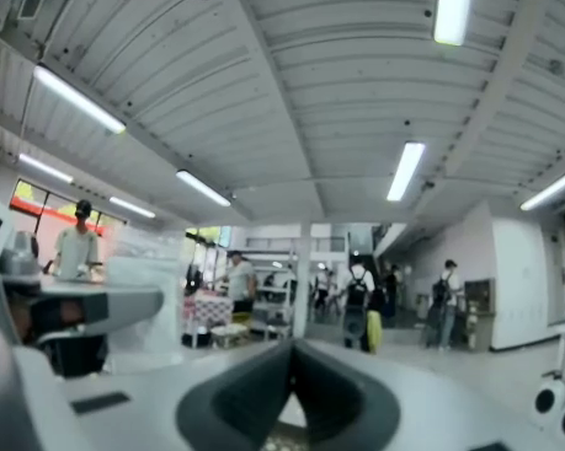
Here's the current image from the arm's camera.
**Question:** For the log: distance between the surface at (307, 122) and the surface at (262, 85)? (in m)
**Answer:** ~0.627 metres

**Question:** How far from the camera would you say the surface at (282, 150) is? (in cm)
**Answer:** About 247.8 centimetres.

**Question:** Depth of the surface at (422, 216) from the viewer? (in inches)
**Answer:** Roughly 134.1 inches.

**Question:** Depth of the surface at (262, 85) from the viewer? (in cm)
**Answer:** The surface at (262, 85) sits about 160.1 centimetres away.

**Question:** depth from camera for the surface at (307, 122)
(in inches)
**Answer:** Looks like 78.1 inches.

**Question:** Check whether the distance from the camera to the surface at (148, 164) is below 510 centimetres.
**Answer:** yes

